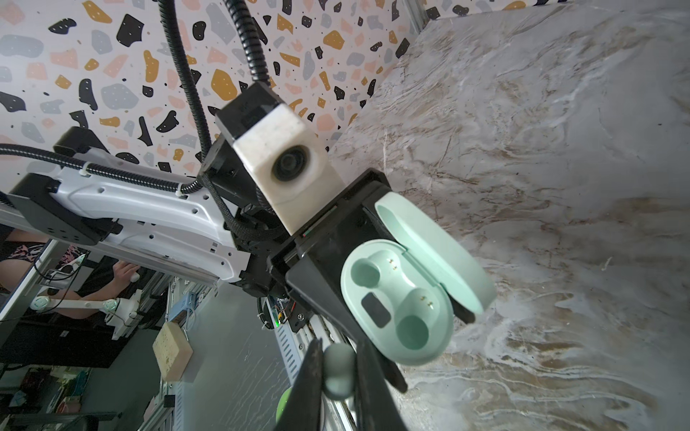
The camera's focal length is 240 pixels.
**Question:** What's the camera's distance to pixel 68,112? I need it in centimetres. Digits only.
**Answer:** 49.8

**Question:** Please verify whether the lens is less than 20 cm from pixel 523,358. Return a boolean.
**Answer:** False

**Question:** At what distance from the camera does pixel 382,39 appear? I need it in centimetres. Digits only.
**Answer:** 73.9

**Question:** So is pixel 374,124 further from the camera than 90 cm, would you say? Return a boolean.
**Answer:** False

